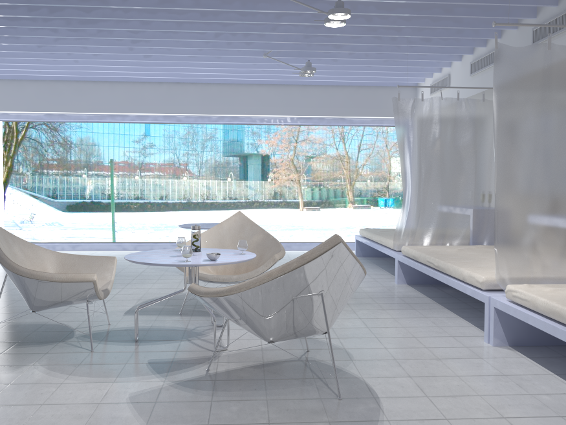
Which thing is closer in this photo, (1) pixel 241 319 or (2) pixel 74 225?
(1) pixel 241 319

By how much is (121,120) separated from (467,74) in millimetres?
4842

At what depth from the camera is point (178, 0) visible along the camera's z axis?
480 centimetres

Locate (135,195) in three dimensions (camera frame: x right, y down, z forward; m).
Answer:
(-2.59, -0.29, 10.08)

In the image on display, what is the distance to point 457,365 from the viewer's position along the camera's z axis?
314 centimetres

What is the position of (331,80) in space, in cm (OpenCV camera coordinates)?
(68, -186, 806)

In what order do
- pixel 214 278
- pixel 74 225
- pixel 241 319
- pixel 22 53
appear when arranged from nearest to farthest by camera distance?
1. pixel 241 319
2. pixel 214 278
3. pixel 22 53
4. pixel 74 225

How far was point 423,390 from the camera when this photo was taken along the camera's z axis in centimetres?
276

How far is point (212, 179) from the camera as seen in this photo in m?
10.2

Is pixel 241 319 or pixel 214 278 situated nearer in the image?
pixel 241 319

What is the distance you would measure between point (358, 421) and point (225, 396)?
2.11 feet

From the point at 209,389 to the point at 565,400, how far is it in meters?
1.66

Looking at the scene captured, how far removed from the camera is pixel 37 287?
3273 mm

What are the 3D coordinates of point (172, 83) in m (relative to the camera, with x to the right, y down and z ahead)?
(-1.60, -1.85, 8.29)

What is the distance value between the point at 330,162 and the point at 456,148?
4.61 meters

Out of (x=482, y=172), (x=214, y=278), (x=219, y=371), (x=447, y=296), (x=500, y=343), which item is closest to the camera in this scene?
(x=219, y=371)

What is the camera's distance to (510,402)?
2614 mm

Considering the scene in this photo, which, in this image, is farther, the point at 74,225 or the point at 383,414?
the point at 74,225

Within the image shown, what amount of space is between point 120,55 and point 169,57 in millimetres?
578

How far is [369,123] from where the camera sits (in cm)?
864

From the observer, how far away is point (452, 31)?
567cm

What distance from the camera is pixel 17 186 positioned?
9949 mm

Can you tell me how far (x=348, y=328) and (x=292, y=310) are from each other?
1.33 metres
